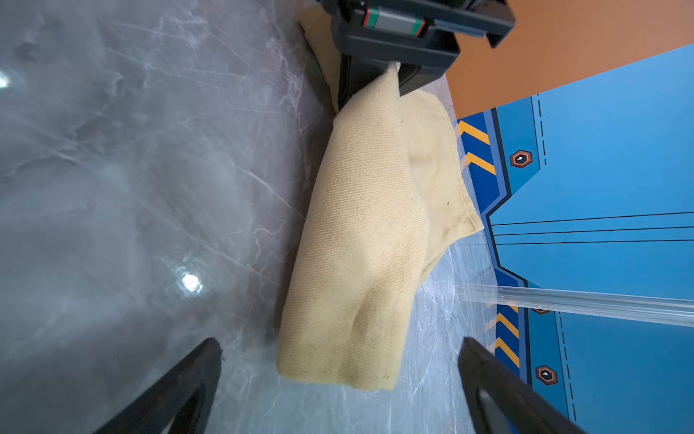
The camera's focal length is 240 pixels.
1. Where is the cloth at pixel (x=391, y=208) left-right relative to the gripper fingers, and how far, in m?
Just about 0.030 meters to the right.
2. Going 0.05 meters along the direction the fingers point: short of the cloth at pixel (x=391, y=208) still?
yes
3. What's the vertical misalignment between the gripper heading and the cloth at pixel (x=391, y=208), seen in the wrist cam, in m?
About 0.023 meters up.
